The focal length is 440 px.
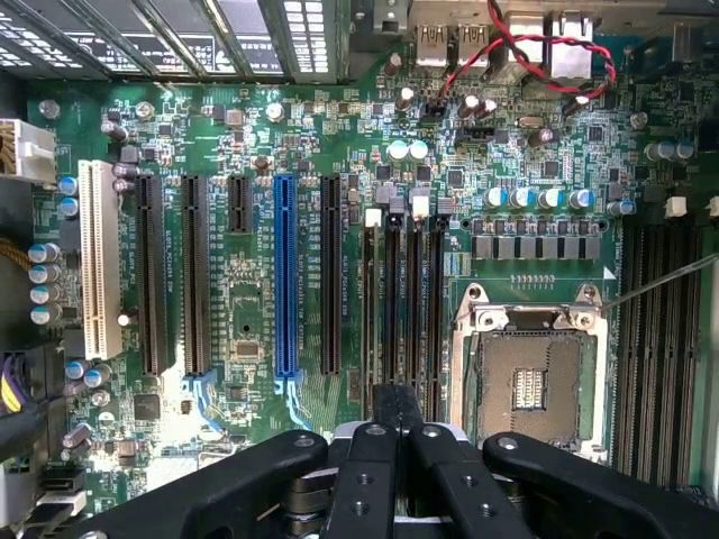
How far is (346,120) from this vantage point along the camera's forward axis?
0.205 m

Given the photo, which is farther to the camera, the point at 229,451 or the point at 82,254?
the point at 229,451

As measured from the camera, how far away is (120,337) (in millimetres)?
203

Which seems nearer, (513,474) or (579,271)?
(513,474)

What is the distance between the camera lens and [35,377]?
0.614 ft

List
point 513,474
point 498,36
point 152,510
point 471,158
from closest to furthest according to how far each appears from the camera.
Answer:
point 152,510 → point 513,474 → point 498,36 → point 471,158

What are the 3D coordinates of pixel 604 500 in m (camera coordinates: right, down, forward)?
(0.046, 0.042, 0.081)

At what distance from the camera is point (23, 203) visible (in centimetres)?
19.7

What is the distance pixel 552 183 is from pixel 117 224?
205 mm

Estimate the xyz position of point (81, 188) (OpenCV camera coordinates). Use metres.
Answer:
(-0.119, -0.037, 0.188)

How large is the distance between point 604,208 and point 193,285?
0.199 meters

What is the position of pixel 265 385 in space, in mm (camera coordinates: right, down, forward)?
(-45, 53, 212)

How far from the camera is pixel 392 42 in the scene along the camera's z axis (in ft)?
0.632

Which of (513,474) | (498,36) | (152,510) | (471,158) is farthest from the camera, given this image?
(471,158)

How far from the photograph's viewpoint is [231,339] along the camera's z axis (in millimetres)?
210

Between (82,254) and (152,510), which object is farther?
(82,254)

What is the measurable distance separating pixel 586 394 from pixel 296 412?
0.469ft

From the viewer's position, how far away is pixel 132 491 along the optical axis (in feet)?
0.696

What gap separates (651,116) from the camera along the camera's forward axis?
211 mm

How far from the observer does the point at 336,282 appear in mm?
207

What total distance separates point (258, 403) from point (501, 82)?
7.48 inches

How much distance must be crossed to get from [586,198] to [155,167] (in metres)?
0.201
